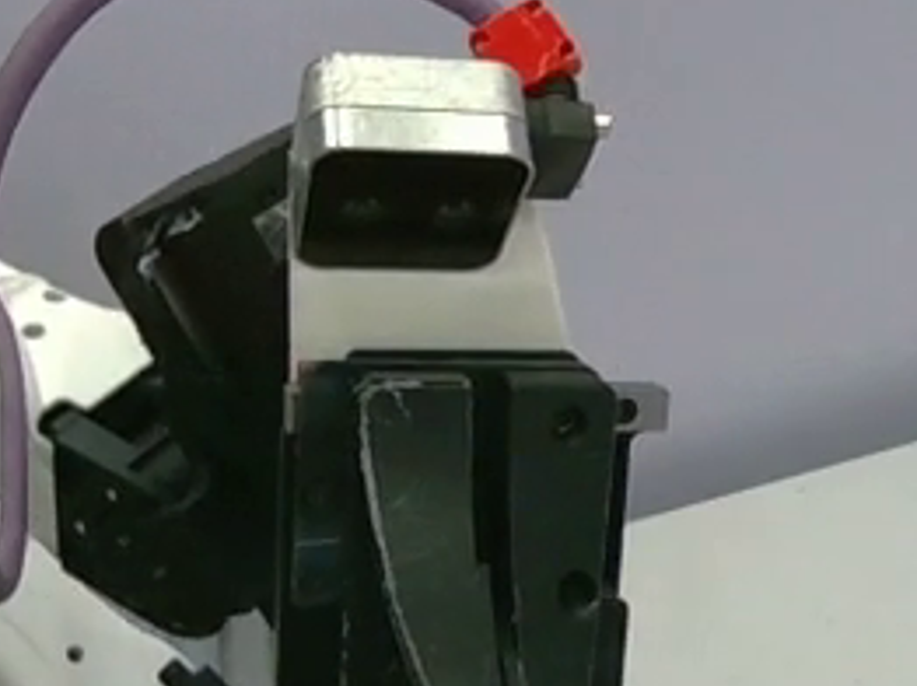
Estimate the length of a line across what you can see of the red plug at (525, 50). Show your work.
True size ≈ 1.7 cm
Opposite edges: (505, 9), (545, 90)
Size in pixels = √((545 − 505)² + (90 − 9)²) = 90 px
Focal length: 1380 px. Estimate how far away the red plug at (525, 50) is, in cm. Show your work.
Depth = focal length × true size ÷ size in pixels = 1380 × 1.7 ÷ 90 = 26.1 cm
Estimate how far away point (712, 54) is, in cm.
74.5
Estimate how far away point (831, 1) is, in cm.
74.8
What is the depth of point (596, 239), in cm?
77.7
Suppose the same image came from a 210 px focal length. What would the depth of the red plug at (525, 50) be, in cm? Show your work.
Depth = focal length × true size ÷ size in pixels = 210 × 1.7 ÷ 90 = 4.0 cm
